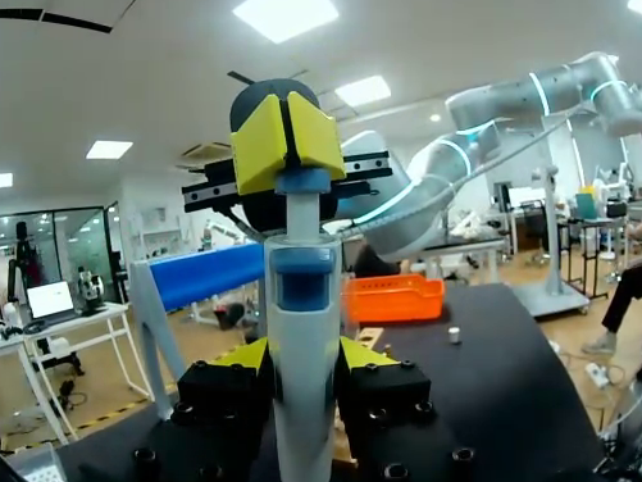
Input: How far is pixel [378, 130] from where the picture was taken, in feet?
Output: 15 ft
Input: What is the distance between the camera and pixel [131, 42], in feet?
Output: 4 ft
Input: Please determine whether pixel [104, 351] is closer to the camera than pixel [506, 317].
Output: no
